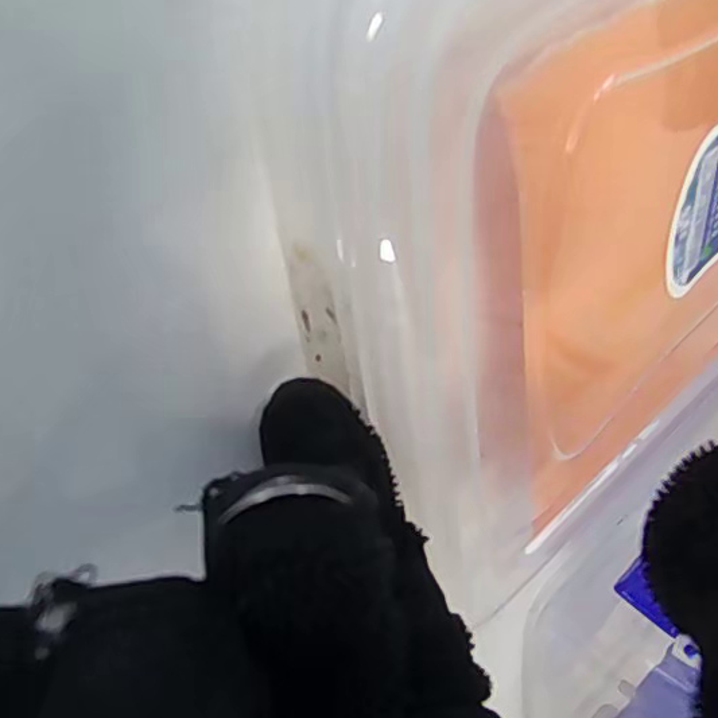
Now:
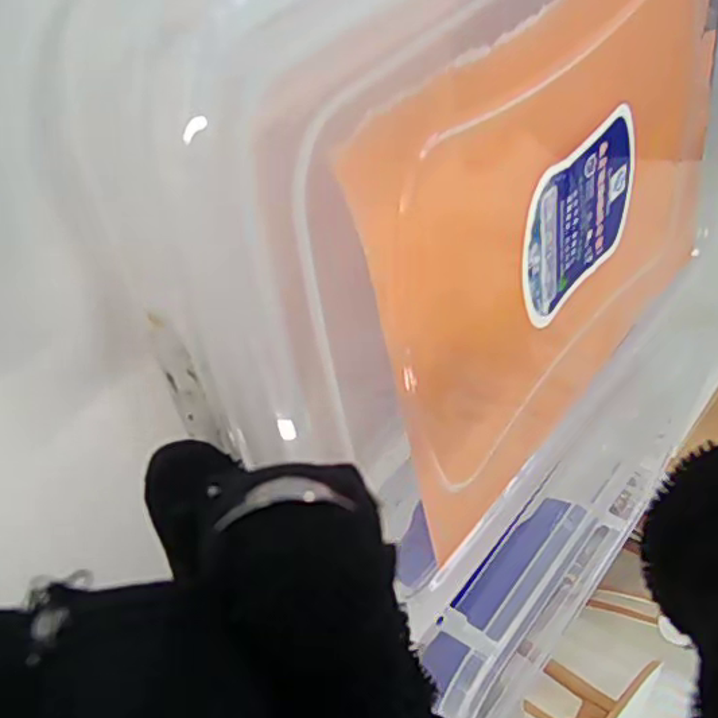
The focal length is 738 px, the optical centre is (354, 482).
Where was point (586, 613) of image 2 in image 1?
out of view
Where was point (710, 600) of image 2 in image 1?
on the gripper
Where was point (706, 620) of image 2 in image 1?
on the gripper
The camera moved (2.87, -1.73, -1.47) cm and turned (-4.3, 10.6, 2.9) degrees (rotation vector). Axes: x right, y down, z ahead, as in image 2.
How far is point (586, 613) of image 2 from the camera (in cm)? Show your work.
Same point in image 1: out of view, so can't triangulate
Depth ≈ 78.3 cm
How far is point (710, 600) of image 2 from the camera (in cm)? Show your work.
Same point in image 1: it moves with the camera, so can't triangulate
Depth ≈ 9.3 cm
